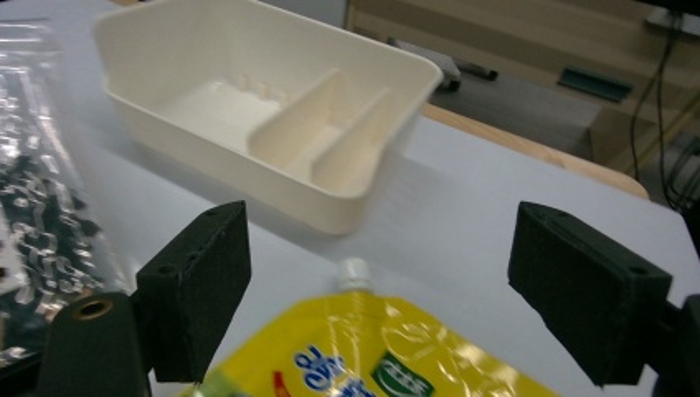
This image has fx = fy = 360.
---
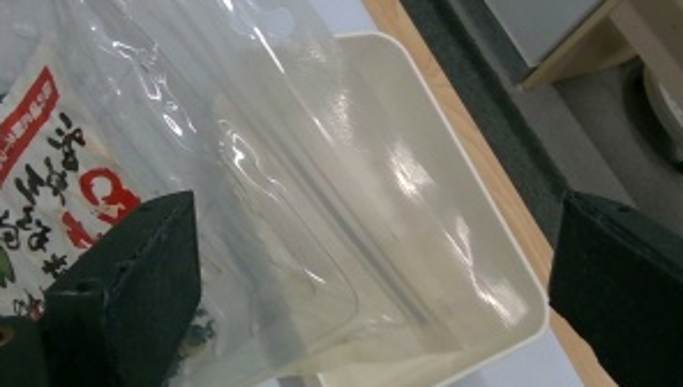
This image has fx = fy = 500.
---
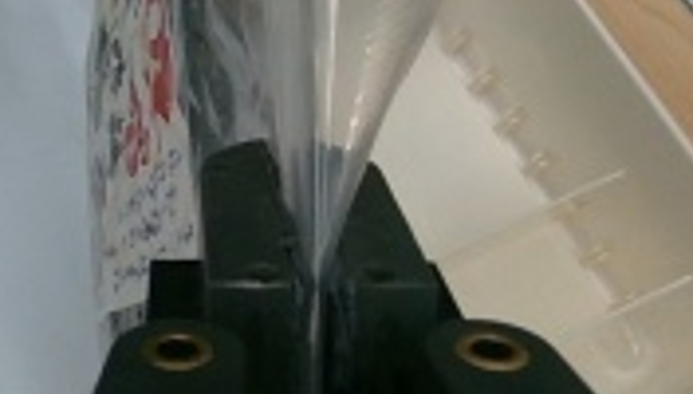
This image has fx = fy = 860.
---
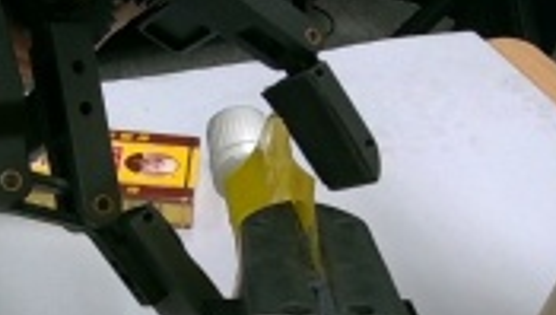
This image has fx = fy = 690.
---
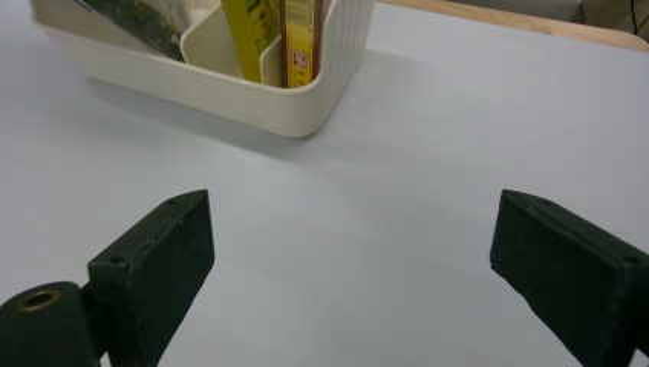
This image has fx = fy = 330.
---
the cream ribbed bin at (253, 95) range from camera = 19 centimeters.
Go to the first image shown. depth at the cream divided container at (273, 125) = 25 centimeters.
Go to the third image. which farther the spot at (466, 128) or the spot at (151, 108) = The spot at (466, 128).
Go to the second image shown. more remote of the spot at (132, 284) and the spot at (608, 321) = The spot at (608, 321).
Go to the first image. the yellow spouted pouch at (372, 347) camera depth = 20 centimeters.
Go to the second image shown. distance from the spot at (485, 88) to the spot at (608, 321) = 150 centimeters.
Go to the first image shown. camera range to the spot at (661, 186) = 137 centimeters.
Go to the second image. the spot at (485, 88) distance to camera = 149 centimeters.
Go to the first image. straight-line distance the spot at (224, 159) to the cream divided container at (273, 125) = 4 centimeters.
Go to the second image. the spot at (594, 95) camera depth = 167 centimeters.
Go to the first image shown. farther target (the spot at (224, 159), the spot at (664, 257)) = The spot at (664, 257).
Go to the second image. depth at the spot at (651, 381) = 8 centimeters.
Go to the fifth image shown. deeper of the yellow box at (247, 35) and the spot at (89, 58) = The spot at (89, 58).
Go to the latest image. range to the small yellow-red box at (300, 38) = 19 centimeters.
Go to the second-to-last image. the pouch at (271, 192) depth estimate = 12 centimeters.
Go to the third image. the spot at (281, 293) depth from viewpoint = 8 centimeters.
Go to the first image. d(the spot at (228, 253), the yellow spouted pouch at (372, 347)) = 14 centimeters.
